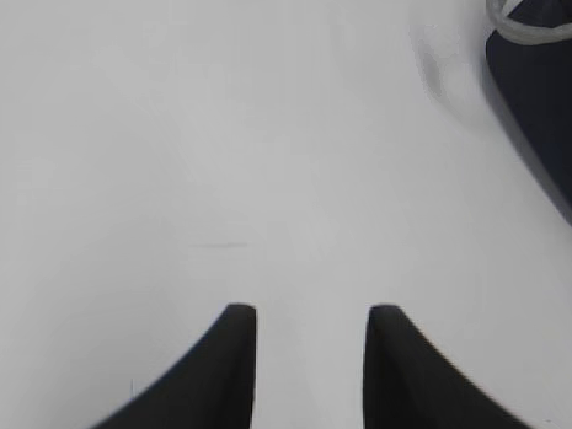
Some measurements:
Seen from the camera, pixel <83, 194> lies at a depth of 18.1in.
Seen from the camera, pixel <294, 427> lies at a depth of 14.3in.
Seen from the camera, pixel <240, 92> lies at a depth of 20.9in.
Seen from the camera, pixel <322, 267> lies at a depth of 16.9in.
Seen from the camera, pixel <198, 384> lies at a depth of 3.3in.
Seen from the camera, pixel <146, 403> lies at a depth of 3.1in.
